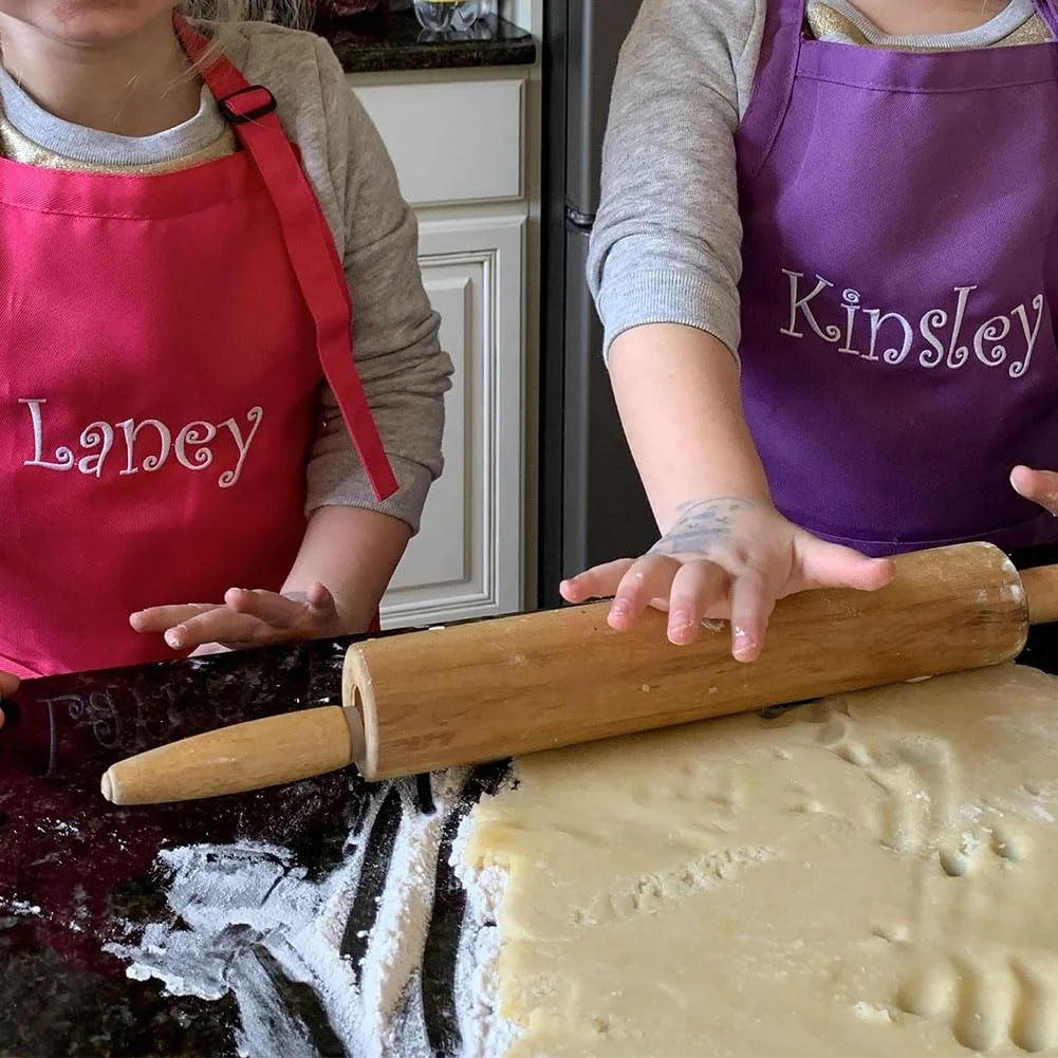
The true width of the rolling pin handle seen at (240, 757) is 0.9 inches.
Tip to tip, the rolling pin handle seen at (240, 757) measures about 3.7 inches.
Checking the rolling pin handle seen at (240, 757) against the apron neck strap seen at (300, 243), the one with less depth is the rolling pin handle.
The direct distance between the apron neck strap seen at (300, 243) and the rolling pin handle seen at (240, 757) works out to 11.5 inches.
